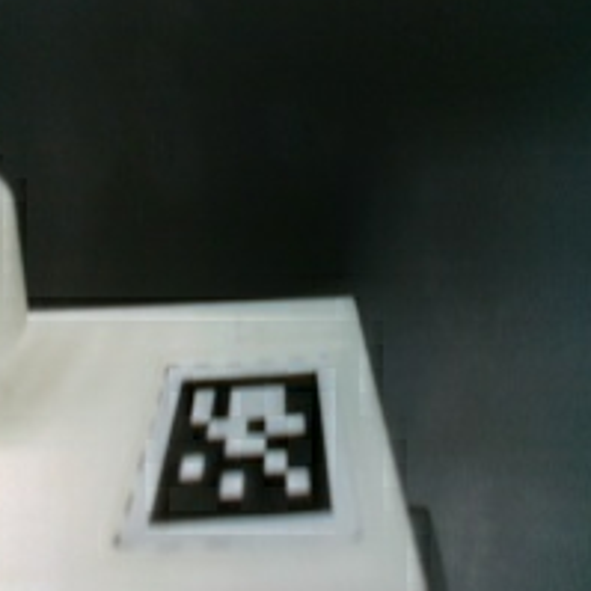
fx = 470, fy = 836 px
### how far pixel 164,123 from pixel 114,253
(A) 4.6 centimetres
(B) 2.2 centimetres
B

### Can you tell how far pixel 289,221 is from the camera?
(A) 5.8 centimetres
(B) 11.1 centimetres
B

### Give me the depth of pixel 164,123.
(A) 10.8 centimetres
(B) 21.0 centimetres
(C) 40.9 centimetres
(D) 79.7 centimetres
A

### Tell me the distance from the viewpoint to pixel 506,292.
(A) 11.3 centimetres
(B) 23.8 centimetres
A

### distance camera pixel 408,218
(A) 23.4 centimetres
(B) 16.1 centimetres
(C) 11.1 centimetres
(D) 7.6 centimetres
C

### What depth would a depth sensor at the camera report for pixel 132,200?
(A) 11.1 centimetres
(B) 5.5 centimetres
A

